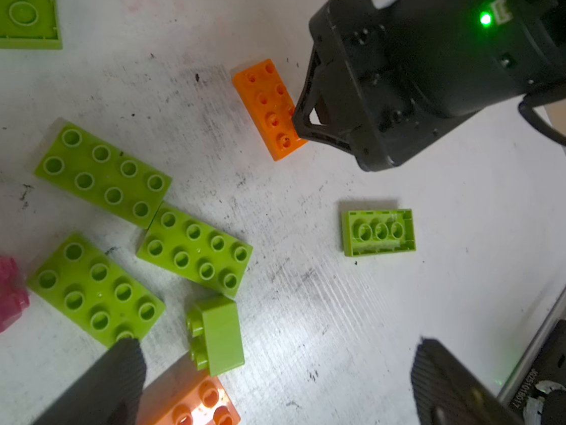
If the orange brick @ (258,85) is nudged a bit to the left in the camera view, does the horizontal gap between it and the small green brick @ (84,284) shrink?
Yes
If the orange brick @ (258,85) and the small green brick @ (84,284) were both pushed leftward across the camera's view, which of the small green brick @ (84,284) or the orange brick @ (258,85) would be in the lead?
The small green brick
